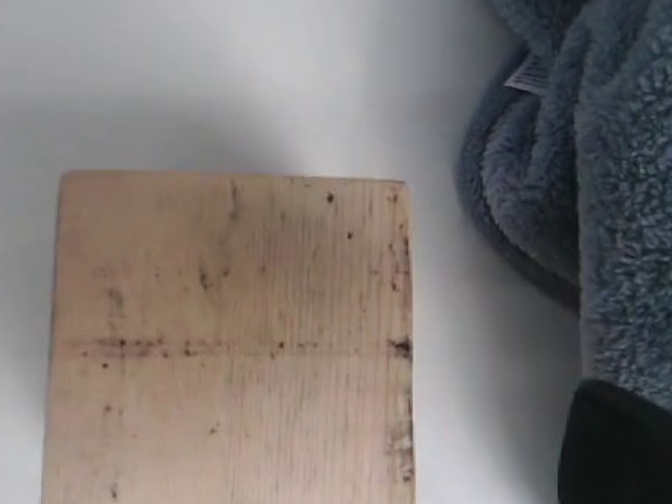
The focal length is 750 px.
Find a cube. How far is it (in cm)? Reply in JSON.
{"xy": [229, 364], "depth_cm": 15.7}
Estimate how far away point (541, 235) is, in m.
0.21
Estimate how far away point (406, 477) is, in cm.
15.7
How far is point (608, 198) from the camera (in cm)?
17.8
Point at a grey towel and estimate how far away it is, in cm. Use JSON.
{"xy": [633, 198], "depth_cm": 17.2}
